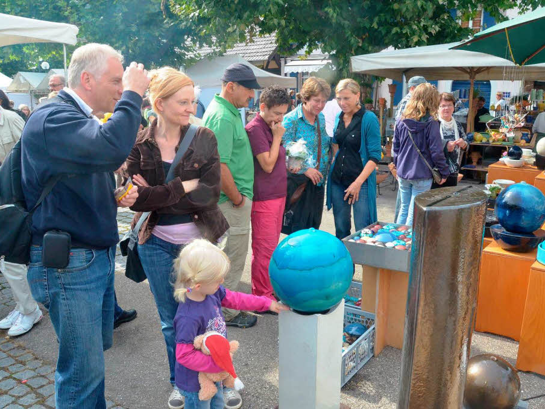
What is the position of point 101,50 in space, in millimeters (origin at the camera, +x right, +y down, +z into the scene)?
(-749, -675, 2056)

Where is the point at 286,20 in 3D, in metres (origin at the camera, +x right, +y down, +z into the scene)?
(0.31, -4.16, 10.53)

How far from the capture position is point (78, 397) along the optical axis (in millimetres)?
2144

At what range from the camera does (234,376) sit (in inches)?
85.5

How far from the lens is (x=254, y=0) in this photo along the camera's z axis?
9897mm

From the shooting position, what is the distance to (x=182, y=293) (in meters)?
2.15

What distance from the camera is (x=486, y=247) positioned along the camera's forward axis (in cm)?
358

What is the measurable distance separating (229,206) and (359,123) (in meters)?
1.62

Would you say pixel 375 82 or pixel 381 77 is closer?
pixel 381 77

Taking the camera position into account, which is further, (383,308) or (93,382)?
(383,308)

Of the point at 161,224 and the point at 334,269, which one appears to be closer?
the point at 334,269

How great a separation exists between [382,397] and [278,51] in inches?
429

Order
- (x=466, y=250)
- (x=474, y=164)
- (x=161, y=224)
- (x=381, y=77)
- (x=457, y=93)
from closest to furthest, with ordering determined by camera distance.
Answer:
(x=466, y=250)
(x=161, y=224)
(x=474, y=164)
(x=381, y=77)
(x=457, y=93)

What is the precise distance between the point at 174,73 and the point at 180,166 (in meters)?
0.49

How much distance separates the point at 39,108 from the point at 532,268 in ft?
9.77

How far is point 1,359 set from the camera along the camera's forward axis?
3.46 m

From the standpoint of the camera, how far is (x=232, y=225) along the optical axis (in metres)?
3.63

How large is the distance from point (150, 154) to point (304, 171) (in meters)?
1.93

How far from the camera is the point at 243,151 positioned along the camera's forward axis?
3533 millimetres

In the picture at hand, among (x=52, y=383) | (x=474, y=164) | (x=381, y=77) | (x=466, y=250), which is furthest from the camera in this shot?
(x=381, y=77)

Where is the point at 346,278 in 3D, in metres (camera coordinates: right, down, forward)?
(0.34, 0.33, 2.11)

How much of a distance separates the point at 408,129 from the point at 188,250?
345 centimetres

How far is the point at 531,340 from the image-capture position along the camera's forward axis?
10.1 ft
